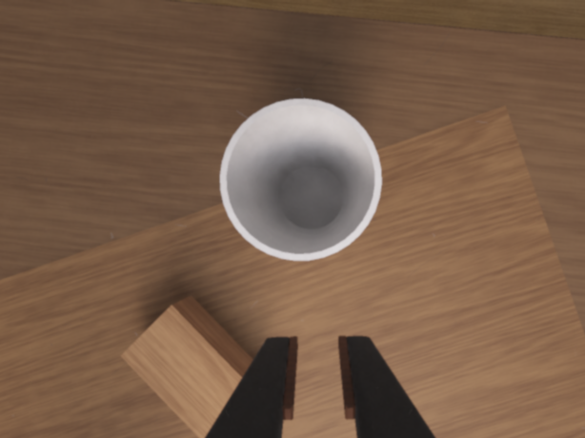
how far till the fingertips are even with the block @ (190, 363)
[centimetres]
About 11.8 centimetres, forward only.
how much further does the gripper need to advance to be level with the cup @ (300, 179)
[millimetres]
Approximately 185 millimetres.
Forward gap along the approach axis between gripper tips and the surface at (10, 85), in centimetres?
22.3 centimetres or so.
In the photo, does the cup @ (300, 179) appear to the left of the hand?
yes
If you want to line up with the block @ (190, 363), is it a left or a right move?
Left, judging by the image.
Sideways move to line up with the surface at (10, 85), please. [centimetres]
Should be 23.7 centimetres left.
